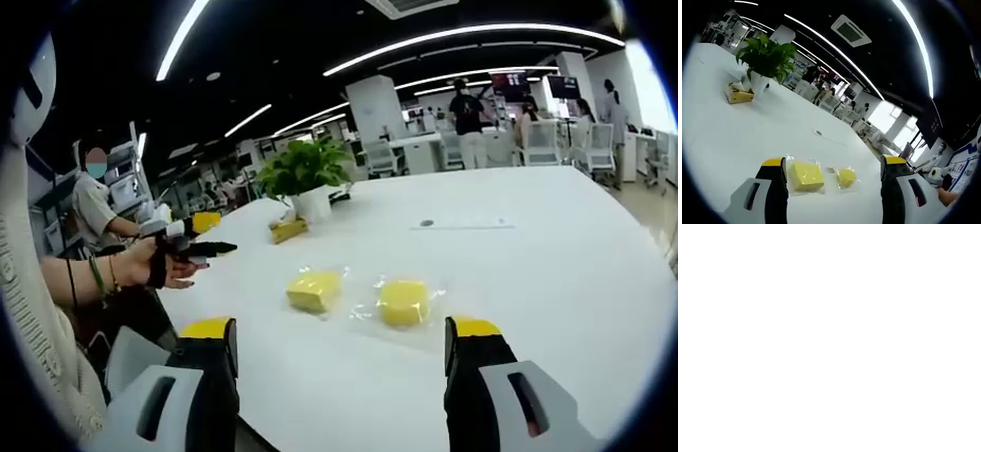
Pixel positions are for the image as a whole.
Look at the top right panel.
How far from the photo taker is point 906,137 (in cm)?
379.5

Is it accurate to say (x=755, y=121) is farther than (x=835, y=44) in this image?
No

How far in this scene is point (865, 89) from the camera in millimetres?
6529

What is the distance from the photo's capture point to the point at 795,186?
194 millimetres

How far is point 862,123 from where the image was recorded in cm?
480.5

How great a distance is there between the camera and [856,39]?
2072 mm

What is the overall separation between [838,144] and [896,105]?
5791mm

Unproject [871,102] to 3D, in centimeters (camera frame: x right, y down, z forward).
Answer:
(260.1, -64.8, 638.2)

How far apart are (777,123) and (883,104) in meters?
6.340

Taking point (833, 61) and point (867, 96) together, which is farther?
point (867, 96)

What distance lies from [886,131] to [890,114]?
1.007 meters

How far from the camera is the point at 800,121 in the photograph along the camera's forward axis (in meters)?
0.564

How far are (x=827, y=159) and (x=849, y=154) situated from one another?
0.751ft

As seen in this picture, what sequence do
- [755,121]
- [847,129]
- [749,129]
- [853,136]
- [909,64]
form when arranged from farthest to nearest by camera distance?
[909,64]
[847,129]
[853,136]
[755,121]
[749,129]

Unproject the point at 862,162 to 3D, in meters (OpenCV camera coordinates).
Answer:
(0.205, 0.353, 0.608)

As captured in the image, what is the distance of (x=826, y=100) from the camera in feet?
9.625

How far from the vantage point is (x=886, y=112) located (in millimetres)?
5311
